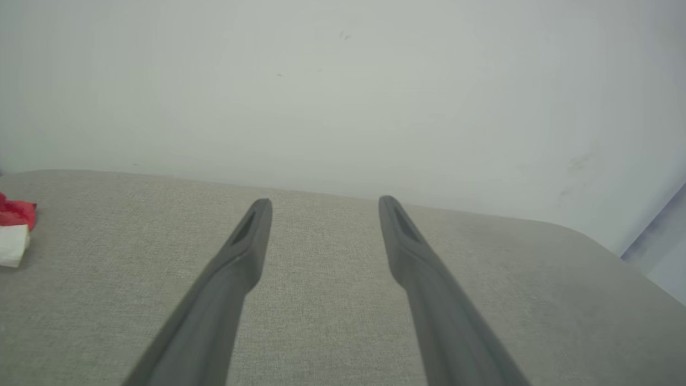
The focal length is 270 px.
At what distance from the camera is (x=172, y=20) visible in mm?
438

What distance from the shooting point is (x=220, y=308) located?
0.068 metres

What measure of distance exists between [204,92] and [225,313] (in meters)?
0.537

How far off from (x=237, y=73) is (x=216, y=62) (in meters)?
0.040

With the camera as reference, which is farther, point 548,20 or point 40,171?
point 548,20

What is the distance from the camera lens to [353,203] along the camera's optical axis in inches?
18.00

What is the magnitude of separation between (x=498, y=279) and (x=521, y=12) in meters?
0.525

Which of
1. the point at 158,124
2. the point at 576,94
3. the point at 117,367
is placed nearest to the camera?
the point at 117,367

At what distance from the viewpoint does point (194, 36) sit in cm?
45.5

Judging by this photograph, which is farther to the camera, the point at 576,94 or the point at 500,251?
the point at 576,94

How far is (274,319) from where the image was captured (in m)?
0.239

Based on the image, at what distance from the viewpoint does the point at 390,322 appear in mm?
263

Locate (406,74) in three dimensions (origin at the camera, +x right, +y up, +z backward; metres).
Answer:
(0.129, 0.241, -0.545)

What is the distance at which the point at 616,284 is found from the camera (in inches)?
16.74

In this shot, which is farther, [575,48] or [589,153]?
[589,153]

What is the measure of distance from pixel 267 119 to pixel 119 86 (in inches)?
10.57

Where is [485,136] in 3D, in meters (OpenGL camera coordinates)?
(0.338, 0.134, -0.646)

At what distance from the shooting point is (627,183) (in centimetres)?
82.0

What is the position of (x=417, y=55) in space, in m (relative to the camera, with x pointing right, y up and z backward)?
(0.148, 0.273, -0.532)

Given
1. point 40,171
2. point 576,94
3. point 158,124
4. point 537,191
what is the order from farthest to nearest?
1. point 537,191
2. point 576,94
3. point 158,124
4. point 40,171

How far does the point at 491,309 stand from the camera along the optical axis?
30.8cm

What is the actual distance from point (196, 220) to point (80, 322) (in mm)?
149

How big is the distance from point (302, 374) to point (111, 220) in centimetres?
27.1
